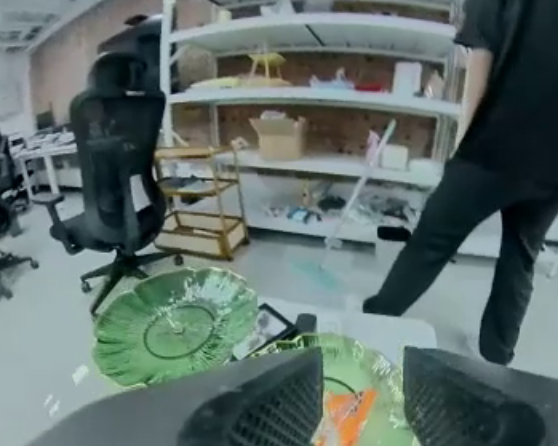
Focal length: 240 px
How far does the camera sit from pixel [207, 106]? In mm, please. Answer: About 2242 millimeters.
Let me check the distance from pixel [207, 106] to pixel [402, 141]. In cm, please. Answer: They're about 179.0 centimeters apart.
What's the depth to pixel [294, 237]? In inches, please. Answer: Around 72.3 inches.
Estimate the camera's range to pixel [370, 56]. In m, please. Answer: Looks like 1.562 meters.
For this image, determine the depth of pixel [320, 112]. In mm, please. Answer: Depth: 1878 millimeters.
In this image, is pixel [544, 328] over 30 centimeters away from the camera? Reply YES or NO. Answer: YES
